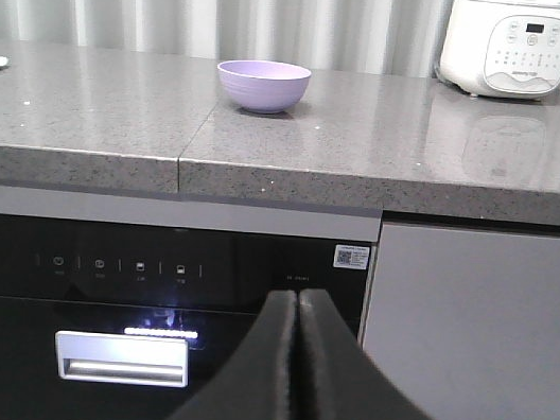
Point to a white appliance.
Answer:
(511, 35)

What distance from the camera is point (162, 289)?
2.128 ft

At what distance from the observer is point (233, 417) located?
2.79 inches

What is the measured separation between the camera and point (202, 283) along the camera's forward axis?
2.111 feet

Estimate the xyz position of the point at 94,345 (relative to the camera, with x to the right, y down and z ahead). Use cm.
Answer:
(-23.4, 17.2, 68.8)

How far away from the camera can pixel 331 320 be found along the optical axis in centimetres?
10.2

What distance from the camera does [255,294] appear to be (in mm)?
647

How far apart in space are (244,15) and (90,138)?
2.119 ft

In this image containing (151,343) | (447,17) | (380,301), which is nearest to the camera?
(380,301)

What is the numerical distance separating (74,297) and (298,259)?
0.910 feet

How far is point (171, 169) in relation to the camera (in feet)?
1.850

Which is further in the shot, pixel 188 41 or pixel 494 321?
pixel 188 41

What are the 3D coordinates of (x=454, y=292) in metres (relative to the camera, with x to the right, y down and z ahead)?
(0.207, 0.098, 0.623)

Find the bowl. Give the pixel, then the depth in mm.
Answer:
(263, 84), 702 mm

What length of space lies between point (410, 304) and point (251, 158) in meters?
0.260

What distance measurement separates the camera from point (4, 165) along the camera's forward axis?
573 millimetres

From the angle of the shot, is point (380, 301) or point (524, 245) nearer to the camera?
point (524, 245)

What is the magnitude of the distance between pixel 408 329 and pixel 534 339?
0.153 metres

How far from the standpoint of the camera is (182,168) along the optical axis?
564mm
